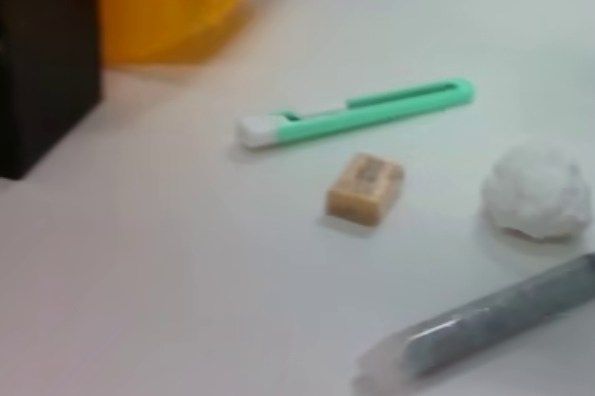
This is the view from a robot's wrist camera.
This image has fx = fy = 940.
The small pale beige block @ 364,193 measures 25 millimeters across.
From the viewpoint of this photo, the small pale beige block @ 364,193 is 365 millimeters away.
